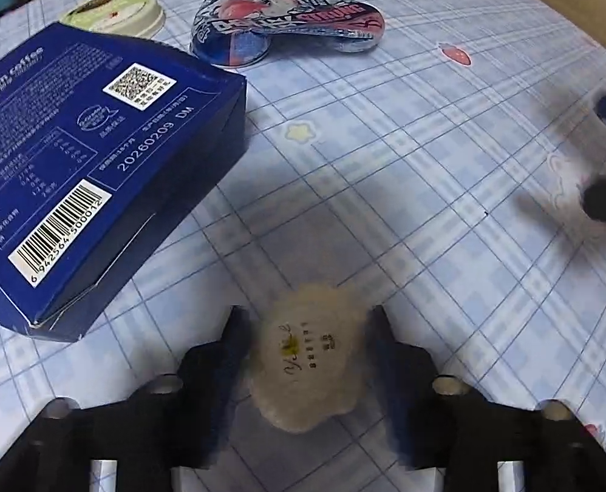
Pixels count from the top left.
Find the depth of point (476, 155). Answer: Approximately 191 millimetres.
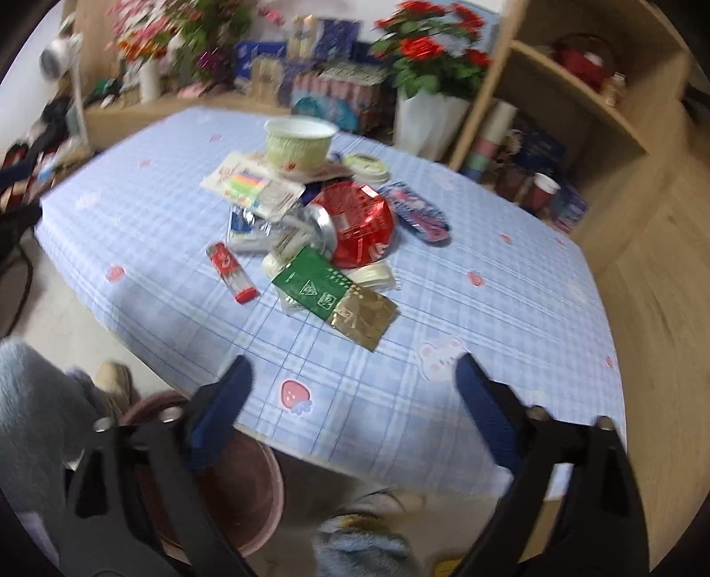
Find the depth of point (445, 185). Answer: Approximately 510 millimetres.
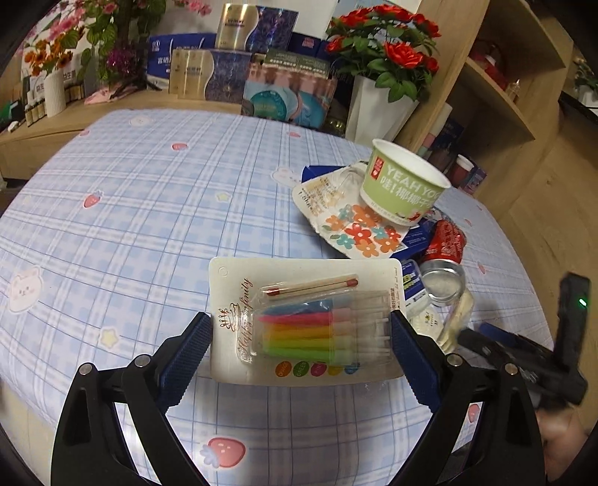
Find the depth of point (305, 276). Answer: Approximately 122 millimetres.
